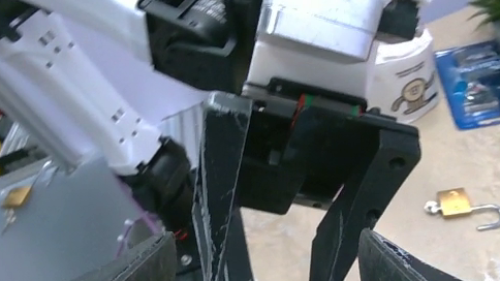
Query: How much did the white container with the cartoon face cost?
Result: The photo can't show that.
Query: Sideways move to line up with the shackle @ (498, 212), please. In inches, please. Answer in JSON. Positive means right.
Result: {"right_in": 10.6}
Query: Would the gripper still be short of the shackle @ (498, 212) after advancing 20in in the direction it points? Answer in JSON.
Result: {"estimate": false}
Query: To get my fingers lined up with the small brass padlock @ (458, 205), which way and how far do I move sideways in inches? Answer in JSON. Use signs: + is right.
Result: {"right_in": 9.0}
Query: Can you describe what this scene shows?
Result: A white and black robot arm with a black gripper takes up the middle of the view, above a light tan tabletop. To the right are a brass padlock, a blue package and a white container with a cartoon face on it. Green leaves show in the top right corner, and a grey surface is on the left.
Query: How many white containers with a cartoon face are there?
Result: Just one.
Query: In gripper-forward terms, how far away is the small brass padlock @ (458, 205) from the tips in inches? Answer in JSON.
Result: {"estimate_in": 8.4}
